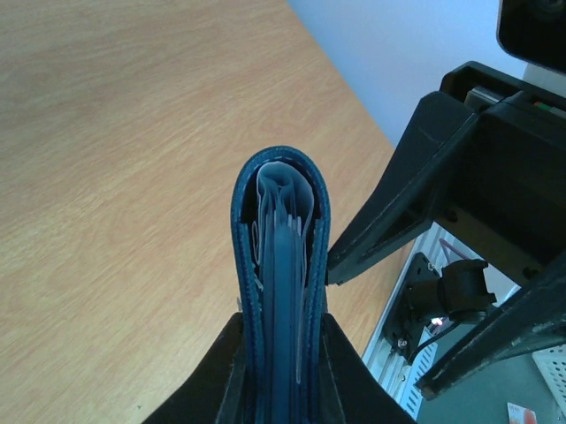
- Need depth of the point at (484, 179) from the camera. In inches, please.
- 5.4 in
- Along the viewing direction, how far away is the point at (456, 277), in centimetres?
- 50.0 cm
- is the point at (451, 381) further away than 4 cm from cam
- Yep
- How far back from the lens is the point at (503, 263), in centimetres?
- 14.8 cm
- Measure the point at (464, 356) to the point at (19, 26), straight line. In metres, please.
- 0.492 m
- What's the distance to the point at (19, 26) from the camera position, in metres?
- 0.369 m
